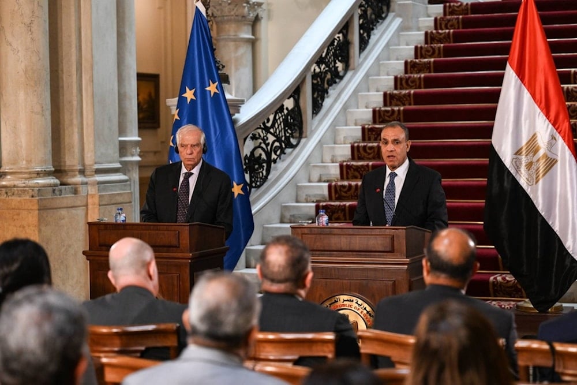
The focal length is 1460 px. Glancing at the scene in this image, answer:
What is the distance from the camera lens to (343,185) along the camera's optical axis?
12.9 m

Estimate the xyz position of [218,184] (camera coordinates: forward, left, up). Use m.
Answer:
(8.81, 0.42, 0.05)

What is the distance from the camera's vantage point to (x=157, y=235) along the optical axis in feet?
26.4

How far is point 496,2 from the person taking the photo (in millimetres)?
16961

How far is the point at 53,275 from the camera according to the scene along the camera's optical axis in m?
10.2

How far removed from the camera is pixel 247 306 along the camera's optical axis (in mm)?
3589

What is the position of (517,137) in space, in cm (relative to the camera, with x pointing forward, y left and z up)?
(982, -154, 37)

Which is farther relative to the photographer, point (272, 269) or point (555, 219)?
point (555, 219)

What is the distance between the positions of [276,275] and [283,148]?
8.16 meters

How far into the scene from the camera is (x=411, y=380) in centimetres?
324

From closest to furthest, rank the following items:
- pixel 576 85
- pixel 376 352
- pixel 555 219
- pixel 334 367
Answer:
pixel 334 367, pixel 376 352, pixel 555 219, pixel 576 85

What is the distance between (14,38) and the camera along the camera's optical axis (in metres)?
10.4

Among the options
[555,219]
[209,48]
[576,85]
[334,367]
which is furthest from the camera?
[576,85]

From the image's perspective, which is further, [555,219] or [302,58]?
[302,58]

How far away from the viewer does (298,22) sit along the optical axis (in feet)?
65.5

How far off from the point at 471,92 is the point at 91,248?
22.4 ft

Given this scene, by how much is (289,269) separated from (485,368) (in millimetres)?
2115

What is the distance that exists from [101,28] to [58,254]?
6.17ft

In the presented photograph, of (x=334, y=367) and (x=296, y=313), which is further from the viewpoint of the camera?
(x=296, y=313)

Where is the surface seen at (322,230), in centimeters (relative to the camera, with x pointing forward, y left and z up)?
(788, -19, -21)

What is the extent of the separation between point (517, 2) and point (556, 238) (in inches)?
304

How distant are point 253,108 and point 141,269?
22.8 feet

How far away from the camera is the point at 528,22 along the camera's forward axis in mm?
9915
